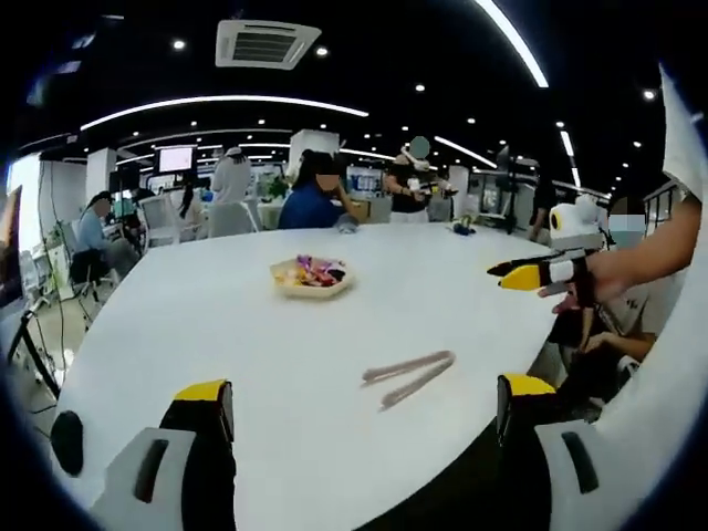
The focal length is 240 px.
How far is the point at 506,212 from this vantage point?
1.839m

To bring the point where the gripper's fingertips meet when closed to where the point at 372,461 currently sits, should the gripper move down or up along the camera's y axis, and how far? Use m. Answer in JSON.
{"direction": "down", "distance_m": 0.127}

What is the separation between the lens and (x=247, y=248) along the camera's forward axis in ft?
2.691

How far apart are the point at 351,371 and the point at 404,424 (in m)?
0.105

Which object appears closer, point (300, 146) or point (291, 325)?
point (291, 325)

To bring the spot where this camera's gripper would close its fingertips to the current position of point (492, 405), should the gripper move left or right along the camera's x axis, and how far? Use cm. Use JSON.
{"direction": "right", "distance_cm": 16.7}

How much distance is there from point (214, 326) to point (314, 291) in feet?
0.691

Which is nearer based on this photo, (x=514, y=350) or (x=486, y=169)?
(x=514, y=350)

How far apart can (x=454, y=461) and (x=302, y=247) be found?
82.0 centimetres

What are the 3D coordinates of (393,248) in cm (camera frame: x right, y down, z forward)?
(12.9, -9.2, 91.1)

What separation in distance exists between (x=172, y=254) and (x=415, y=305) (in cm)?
91.2

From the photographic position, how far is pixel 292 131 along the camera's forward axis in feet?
16.921

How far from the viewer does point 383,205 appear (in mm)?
4958

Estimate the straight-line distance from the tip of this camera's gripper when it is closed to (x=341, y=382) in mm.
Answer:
171

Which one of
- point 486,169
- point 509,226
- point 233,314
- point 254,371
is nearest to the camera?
point 254,371

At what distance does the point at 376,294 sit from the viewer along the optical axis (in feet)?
1.694

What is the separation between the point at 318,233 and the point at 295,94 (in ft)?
11.773

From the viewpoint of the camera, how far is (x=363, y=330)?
1.256ft

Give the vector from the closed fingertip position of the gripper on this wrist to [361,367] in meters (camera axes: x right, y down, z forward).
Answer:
(0.004, 0.078, 0.173)

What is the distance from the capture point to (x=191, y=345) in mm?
288

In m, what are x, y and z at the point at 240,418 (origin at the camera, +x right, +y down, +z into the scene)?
(-0.130, 0.159, 0.194)

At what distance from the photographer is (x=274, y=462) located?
15.3 cm

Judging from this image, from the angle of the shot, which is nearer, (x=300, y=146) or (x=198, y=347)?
(x=198, y=347)

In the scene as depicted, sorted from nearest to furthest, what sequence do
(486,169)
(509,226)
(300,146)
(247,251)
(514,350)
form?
(514,350)
(247,251)
(509,226)
(486,169)
(300,146)

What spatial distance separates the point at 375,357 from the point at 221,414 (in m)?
0.268

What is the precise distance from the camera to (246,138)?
4983 millimetres

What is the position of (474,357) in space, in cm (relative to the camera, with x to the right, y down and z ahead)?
(17.5, 13.2, 31.4)
